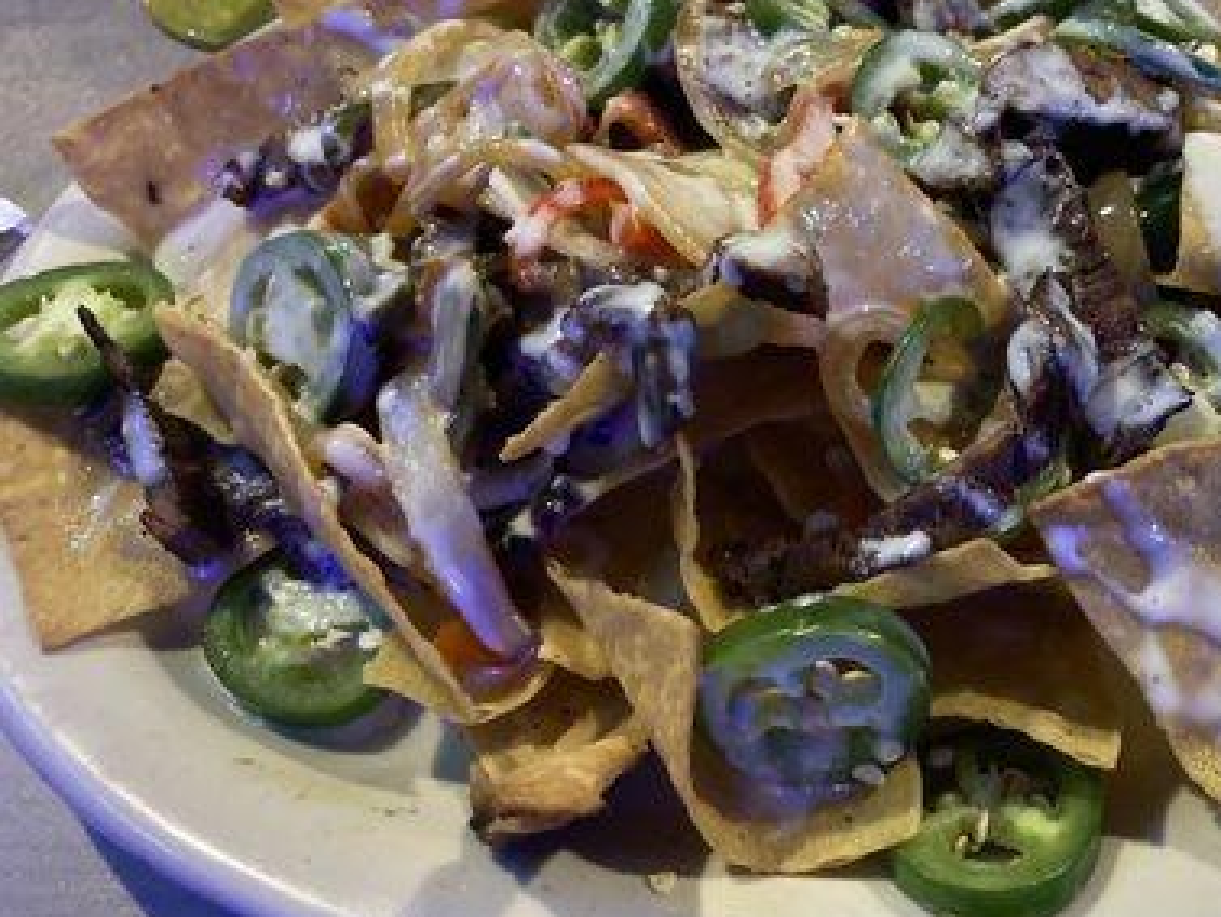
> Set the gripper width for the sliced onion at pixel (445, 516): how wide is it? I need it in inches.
0.4 inches
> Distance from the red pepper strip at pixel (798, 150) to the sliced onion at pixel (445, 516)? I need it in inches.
3.1 inches
